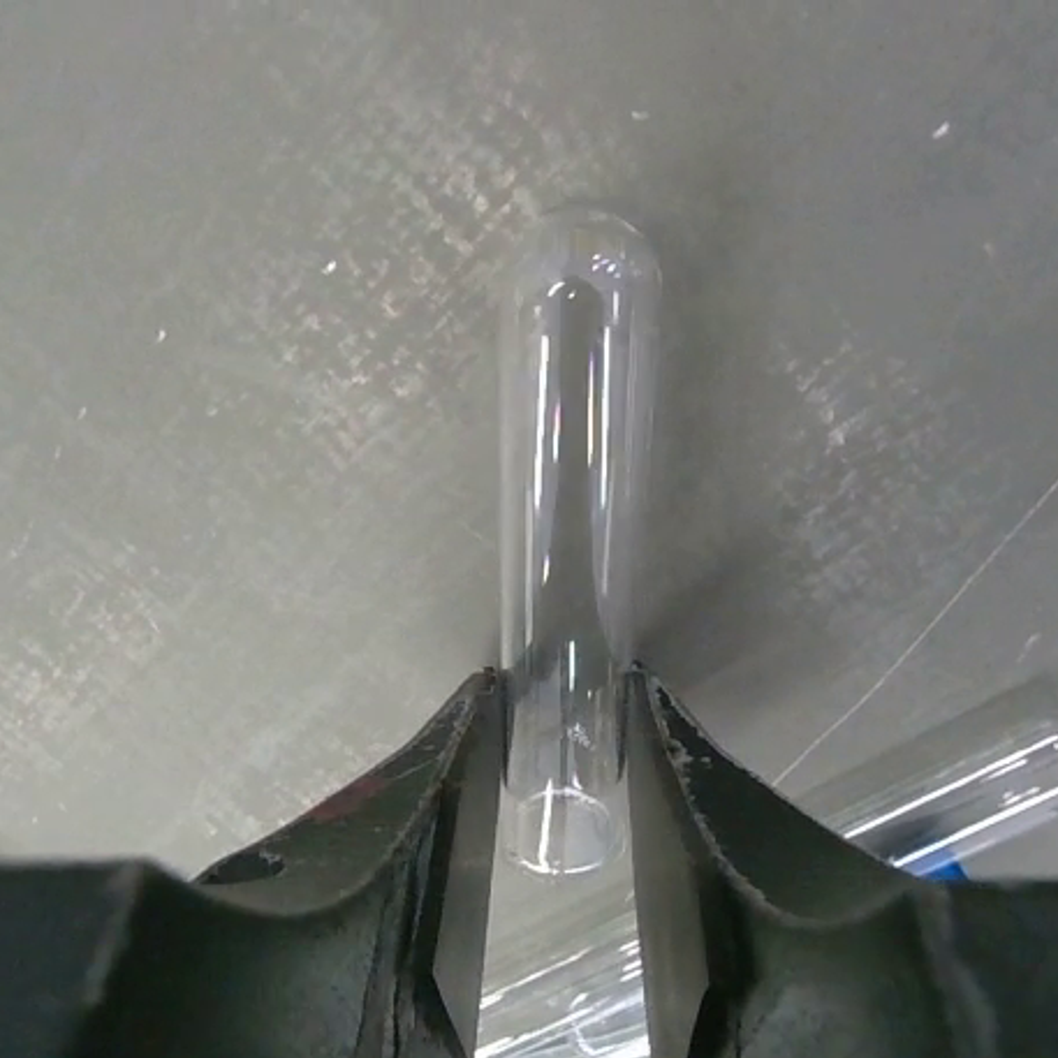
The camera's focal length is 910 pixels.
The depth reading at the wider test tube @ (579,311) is 12 centimetres.
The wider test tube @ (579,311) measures 2 centimetres across.
